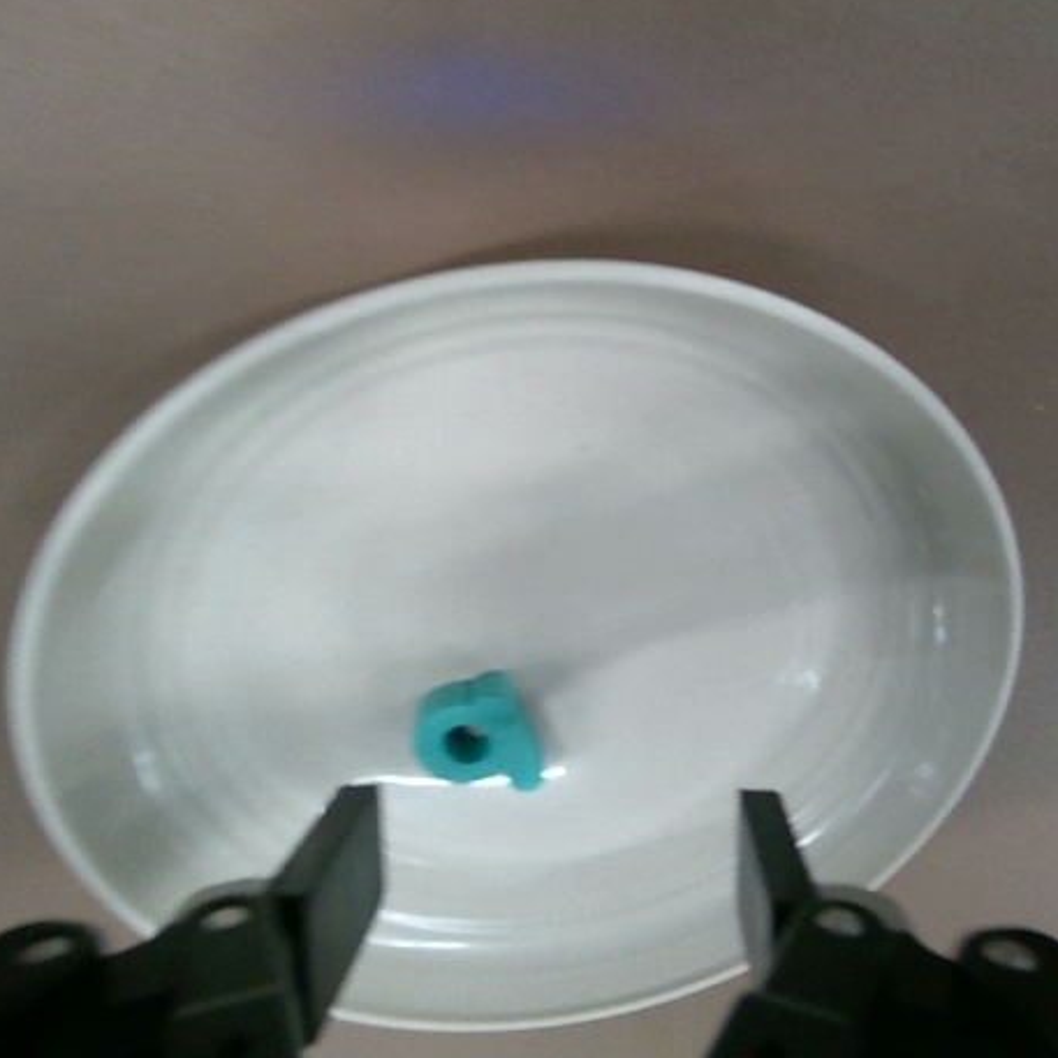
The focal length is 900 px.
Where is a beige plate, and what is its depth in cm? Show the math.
Position in the image: (575, 480)
Edge pixels: (7, 706), (1021, 587)
Size in the image = √((1021 - 7)² + (706 - 587)²) = 1021 px
Physical size ≈ 19.0 cm
Distance = focal length × physical size / size in the image = 900 × 19.0 / 1021 = 16.7 cm
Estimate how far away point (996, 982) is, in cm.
9.9
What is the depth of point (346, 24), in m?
0.136
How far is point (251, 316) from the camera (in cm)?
15.5
